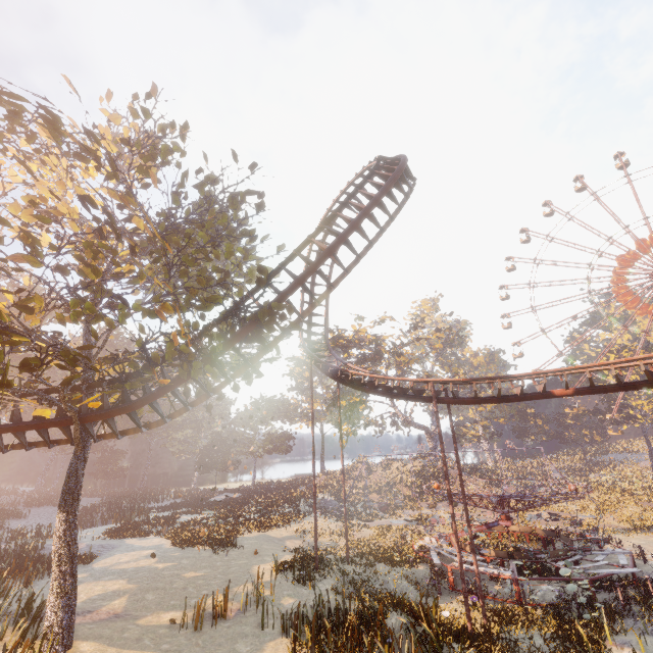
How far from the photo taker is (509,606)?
15312 mm

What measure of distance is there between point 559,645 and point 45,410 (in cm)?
1965

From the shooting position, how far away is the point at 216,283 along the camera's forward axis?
1406cm

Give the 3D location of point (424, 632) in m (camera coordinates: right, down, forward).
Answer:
(3.25, 10.08, 10.77)

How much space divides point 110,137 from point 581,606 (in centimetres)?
3079

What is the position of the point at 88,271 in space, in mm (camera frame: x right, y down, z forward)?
(-6316, -1447, 8656)

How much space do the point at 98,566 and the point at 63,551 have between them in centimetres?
1207

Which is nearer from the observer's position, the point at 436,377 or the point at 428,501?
the point at 428,501

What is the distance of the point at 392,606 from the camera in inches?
466

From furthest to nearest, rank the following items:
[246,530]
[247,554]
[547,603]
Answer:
[246,530], [247,554], [547,603]

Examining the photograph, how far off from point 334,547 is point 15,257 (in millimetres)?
23706

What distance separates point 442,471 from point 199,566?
40996 mm

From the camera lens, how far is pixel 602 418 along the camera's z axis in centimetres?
5231

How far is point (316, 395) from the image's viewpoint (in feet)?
229

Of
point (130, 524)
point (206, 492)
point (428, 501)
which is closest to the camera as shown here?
point (130, 524)

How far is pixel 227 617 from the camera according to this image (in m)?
13.2

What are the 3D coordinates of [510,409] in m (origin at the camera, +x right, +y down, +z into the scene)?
(44.00, 19.87, 78.00)

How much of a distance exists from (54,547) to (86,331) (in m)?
7.78

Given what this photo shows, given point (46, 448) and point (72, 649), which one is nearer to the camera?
point (72, 649)

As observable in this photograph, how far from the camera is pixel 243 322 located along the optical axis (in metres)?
12.4

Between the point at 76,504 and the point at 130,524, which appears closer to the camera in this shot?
the point at 76,504

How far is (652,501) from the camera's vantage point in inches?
1356

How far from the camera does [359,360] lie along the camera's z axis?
153 ft
